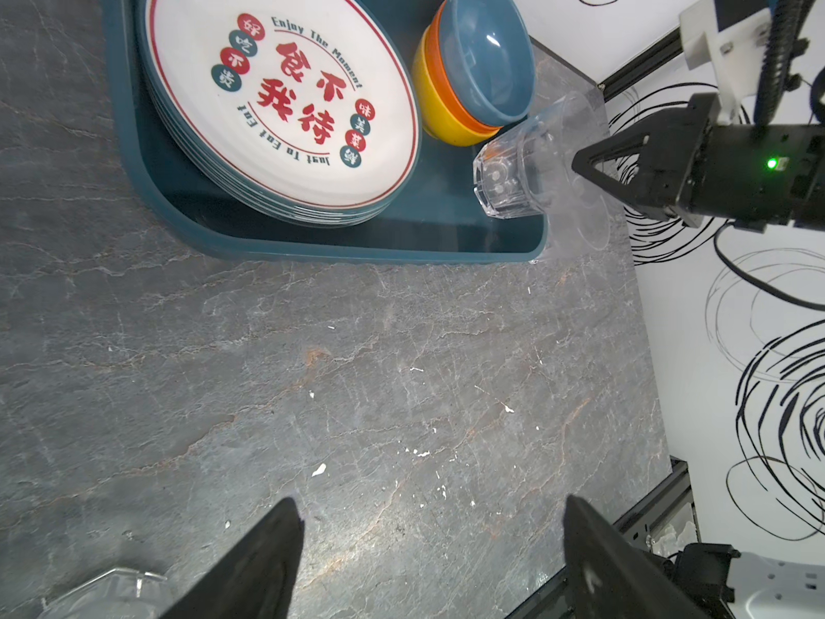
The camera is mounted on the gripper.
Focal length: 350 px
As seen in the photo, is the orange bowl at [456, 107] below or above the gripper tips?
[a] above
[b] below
[a]
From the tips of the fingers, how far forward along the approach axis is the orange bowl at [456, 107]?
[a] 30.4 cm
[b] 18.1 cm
[a]
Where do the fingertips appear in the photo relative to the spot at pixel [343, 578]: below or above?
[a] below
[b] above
[b]
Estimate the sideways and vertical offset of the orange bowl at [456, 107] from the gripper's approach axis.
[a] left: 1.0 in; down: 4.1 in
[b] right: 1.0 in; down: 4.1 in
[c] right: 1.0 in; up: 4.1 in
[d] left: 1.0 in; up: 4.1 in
[c]
